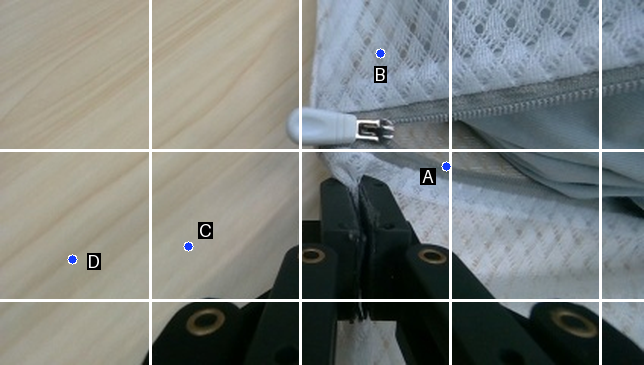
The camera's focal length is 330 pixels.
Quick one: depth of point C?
11.2 centimetres

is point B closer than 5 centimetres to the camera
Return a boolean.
False

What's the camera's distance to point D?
11.1 centimetres

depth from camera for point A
12.3 centimetres

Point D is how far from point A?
13.6 centimetres

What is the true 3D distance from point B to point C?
9.1 centimetres

